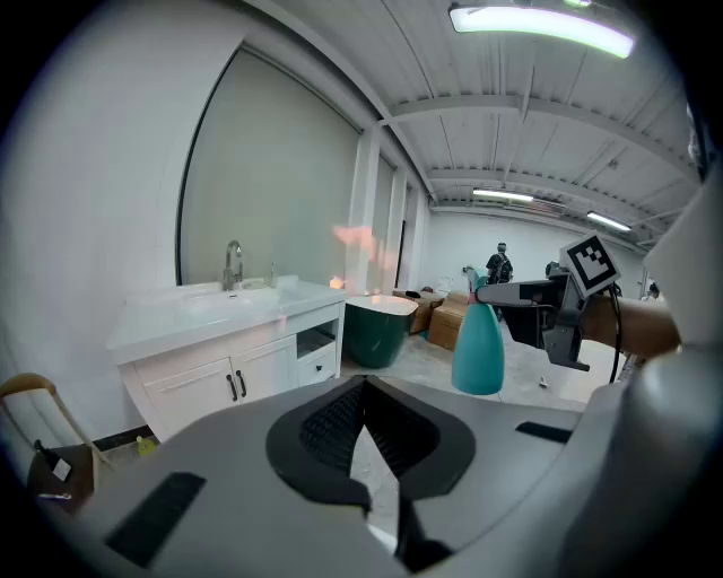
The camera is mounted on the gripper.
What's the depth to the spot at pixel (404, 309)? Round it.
The distance between the lens and the spot at pixel (404, 309) is 1.6 m.

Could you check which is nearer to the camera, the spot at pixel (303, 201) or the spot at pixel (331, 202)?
Of the spot at pixel (303, 201) and the spot at pixel (331, 202), the lower depth value goes to the spot at pixel (303, 201).

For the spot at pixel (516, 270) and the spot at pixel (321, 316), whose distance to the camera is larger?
Out of the spot at pixel (516, 270) and the spot at pixel (321, 316), the one further from the camera is the spot at pixel (516, 270).

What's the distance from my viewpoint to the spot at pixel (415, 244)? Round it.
Along the camera's viewing axis, the spot at pixel (415, 244) is 3.5 m out.

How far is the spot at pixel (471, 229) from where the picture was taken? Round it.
The spot at pixel (471, 229) appears at a camera distance of 4.0 m.

